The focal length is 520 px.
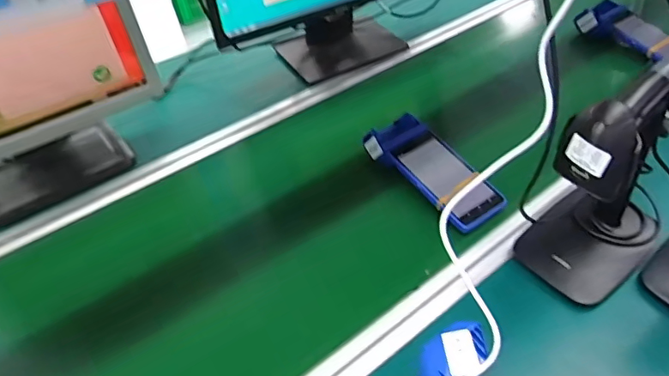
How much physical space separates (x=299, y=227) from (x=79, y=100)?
545 millimetres

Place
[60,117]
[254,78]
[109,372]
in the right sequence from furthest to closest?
[109,372], [254,78], [60,117]

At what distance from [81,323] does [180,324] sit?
0.19 metres

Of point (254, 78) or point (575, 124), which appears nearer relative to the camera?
point (575, 124)

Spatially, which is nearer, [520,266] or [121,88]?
[520,266]

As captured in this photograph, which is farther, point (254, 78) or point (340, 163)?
point (340, 163)

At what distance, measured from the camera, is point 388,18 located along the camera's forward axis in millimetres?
1060

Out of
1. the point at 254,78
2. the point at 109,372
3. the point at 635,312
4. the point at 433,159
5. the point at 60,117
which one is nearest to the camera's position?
the point at 635,312

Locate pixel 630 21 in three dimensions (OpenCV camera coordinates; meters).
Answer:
(0.582, -0.326, 0.950)

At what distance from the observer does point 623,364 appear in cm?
50.7

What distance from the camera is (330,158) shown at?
1.16 metres

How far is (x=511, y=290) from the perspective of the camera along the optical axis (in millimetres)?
570

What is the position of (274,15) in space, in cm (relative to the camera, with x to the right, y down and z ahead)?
(-9.8, -28.9, 88.4)

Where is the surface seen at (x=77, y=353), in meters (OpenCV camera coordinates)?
(-0.493, 0.321, 1.084)

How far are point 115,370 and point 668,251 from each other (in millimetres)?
1037

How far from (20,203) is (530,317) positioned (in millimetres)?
695

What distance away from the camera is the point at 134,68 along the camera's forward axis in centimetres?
80.2

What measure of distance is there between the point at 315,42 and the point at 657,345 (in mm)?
809

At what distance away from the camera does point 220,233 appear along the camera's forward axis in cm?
116.6

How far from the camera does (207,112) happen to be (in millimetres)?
963

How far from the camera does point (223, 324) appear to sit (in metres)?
1.21

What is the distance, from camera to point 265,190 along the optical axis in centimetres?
115.4

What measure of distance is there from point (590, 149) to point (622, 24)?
689 millimetres
